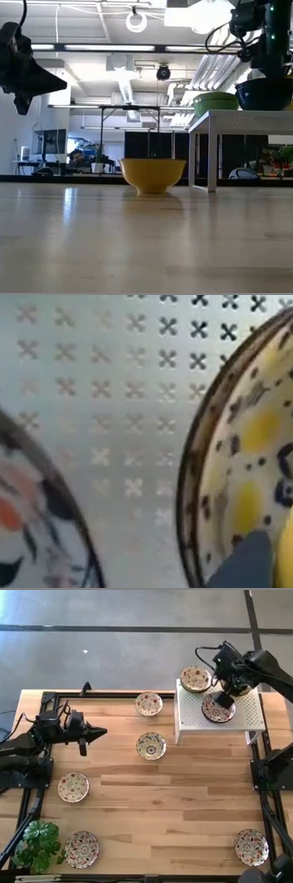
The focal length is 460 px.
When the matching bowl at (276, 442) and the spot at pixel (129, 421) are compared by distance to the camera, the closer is the matching bowl at (276, 442).
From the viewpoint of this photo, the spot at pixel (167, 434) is 166 mm away.
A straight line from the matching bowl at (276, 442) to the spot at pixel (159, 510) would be 55 mm long.
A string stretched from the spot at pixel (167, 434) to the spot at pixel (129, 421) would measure 14 mm.
